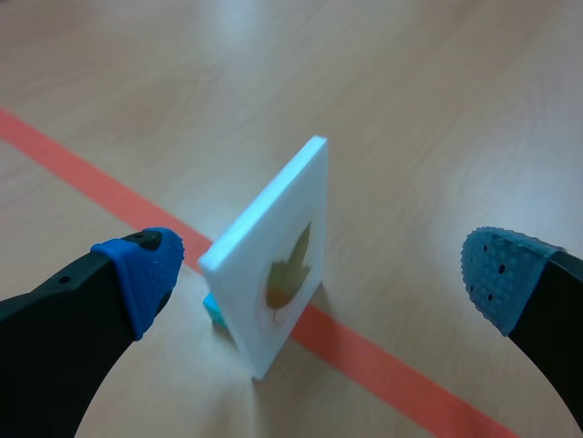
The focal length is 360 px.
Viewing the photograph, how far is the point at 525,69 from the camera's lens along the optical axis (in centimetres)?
31.9

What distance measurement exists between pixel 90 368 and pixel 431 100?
293 mm

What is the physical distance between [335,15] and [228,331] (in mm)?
354

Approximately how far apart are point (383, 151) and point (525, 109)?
131mm

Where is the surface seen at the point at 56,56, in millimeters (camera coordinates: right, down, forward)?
(-218, -156, 325)

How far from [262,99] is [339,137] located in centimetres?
7.4

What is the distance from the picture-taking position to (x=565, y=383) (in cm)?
7.6

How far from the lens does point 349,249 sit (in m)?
0.202

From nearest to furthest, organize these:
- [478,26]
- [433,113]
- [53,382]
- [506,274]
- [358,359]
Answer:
[53,382] → [506,274] → [358,359] → [433,113] → [478,26]

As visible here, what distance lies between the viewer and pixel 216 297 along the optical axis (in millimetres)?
96

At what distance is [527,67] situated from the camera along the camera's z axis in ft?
1.051

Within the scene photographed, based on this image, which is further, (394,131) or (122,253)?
(394,131)

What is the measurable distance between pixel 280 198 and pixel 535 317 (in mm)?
69

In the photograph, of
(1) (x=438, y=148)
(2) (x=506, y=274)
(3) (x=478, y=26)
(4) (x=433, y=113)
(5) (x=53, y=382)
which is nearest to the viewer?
(5) (x=53, y=382)

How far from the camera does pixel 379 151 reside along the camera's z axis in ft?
0.826

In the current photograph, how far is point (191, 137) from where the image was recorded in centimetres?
25.9

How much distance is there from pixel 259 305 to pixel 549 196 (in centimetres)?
21.1

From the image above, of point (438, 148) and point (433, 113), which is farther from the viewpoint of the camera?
point (433, 113)

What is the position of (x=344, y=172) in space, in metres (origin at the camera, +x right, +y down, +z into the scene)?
(0.033, -0.036, 0.238)

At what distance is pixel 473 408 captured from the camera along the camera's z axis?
154 mm

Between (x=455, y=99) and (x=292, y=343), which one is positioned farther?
(x=455, y=99)

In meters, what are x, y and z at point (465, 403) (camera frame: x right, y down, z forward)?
(0.075, 0.077, 0.154)

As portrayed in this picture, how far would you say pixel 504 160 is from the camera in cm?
24.7
